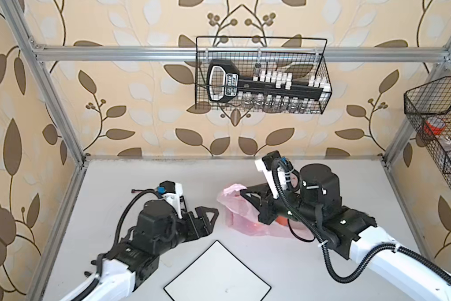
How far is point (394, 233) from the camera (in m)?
1.02
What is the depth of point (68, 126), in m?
1.15
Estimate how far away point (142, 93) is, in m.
1.06
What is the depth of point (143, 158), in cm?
125.2
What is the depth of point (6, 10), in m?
0.83
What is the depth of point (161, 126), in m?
1.15
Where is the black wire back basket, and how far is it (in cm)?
(238, 75), 84.0 cm
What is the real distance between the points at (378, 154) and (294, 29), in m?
0.63
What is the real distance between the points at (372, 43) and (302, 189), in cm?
59.9
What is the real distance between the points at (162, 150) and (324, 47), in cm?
65.8
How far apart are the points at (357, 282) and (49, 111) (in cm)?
103.9
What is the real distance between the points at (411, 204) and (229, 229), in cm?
67.0
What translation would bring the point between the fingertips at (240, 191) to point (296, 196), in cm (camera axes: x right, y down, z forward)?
10.5, 1.0, -9.6
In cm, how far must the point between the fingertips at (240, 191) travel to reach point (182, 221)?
15.3
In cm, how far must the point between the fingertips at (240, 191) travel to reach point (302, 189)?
18.5
